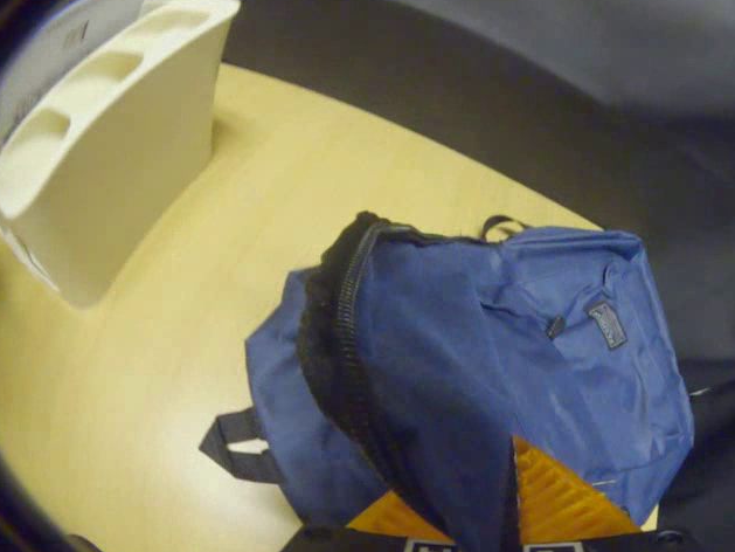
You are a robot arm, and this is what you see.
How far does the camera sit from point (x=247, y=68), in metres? Roughly 0.502 m from the viewpoint.
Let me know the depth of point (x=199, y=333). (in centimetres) The depth is 28.9 cm.
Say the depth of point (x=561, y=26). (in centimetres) It's roughly 28.1 cm from the lens.
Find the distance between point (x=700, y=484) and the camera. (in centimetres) Approximately 36.9 cm.
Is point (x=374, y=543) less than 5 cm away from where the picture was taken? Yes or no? no
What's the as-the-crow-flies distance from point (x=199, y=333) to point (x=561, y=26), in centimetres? Looks like 46.3 cm.
